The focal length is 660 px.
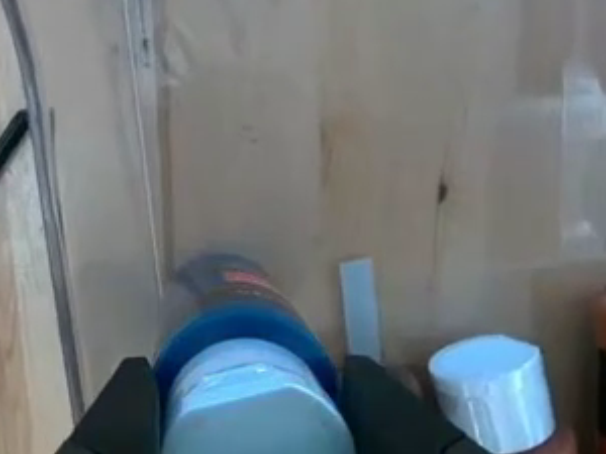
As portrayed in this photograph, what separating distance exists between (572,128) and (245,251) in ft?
0.307

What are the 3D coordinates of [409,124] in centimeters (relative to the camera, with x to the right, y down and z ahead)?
(2.7, -2.7, 18.7)

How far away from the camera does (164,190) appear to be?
0.589 ft

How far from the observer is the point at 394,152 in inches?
7.39

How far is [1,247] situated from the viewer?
6.86 inches

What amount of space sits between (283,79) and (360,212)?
0.138ft

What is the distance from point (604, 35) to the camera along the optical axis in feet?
0.629

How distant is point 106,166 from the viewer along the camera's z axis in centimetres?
17.6

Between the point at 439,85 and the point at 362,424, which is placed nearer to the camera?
the point at 362,424

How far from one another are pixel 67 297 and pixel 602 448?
15.3cm

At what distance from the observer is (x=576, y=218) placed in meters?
0.198

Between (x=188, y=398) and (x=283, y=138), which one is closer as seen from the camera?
(x=188, y=398)

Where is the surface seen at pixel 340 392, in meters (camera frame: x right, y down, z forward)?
(0.005, 0.025, 0.098)

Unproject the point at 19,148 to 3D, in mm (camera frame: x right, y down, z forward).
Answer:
(-78, -22, 172)

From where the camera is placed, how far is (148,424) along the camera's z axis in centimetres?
7.7

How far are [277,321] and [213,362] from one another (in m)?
0.015

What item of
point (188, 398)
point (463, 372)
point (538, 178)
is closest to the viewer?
point (188, 398)

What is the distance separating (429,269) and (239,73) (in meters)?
0.076

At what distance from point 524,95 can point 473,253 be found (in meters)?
0.044

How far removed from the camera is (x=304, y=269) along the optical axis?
0.188 meters

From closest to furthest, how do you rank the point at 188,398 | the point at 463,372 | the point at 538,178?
the point at 188,398 → the point at 463,372 → the point at 538,178

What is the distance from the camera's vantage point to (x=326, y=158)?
0.185 m
